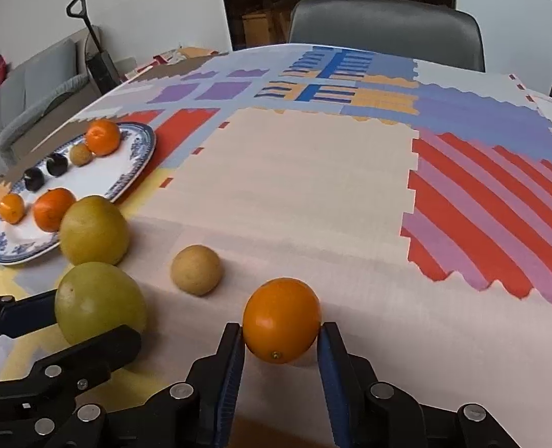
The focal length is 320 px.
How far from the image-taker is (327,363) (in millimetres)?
97

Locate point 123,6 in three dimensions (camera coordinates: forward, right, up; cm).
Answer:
(140.2, -91.7, 133.6)

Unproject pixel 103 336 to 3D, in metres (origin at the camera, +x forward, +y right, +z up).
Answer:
(0.111, -0.072, -0.045)

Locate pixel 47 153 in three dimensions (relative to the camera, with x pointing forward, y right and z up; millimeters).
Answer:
(369, -337, 111)

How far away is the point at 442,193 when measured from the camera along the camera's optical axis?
204mm

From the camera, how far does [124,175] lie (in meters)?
0.253

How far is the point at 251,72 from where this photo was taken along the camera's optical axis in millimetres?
441

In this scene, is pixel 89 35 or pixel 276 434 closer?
pixel 276 434

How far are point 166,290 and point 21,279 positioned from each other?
0.148m

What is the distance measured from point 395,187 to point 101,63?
1.968 m

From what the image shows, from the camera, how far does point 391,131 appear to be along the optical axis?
0.271 meters

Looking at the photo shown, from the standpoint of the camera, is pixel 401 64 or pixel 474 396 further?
pixel 401 64

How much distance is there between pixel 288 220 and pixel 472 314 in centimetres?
12.4

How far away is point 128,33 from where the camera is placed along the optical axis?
1541 mm

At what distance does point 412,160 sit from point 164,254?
7.84 inches

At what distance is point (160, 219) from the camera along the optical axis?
0.219 m

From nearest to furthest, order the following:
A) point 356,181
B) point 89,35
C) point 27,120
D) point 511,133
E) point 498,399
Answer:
1. point 498,399
2. point 356,181
3. point 511,133
4. point 27,120
5. point 89,35

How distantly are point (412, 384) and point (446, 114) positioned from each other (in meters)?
0.290

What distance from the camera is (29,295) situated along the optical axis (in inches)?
7.12

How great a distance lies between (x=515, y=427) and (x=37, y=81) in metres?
2.818

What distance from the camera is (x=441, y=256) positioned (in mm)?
166

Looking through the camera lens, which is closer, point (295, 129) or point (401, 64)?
point (295, 129)

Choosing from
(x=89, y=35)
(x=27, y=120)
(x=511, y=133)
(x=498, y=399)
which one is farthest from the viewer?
(x=89, y=35)
